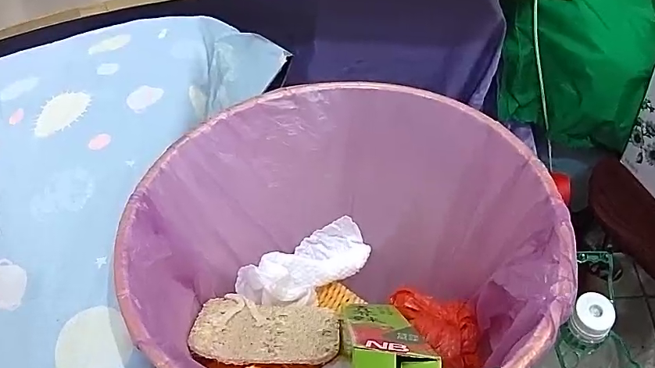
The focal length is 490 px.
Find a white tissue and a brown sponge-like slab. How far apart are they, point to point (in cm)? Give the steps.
White tissue: pixel (306, 262), depth ≈ 35.9 cm
Brown sponge-like slab: pixel (267, 332), depth ≈ 32.3 cm
Gap in the image plane ≈ 5.4 cm
Depth gap = 35.9 - 32.3 = 3.6 cm
Total distance = sqrt(gap in the image plane^2 + depth gap^2) = sqrt(5.4^2 + 3.6^2) = 6.5 cm
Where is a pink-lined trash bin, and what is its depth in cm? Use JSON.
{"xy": [216, 164], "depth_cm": 32.3}
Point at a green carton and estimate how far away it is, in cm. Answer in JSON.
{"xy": [392, 363], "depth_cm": 19.6}
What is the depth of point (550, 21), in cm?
56.8
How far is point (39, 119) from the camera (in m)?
0.40
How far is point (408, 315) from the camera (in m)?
0.34
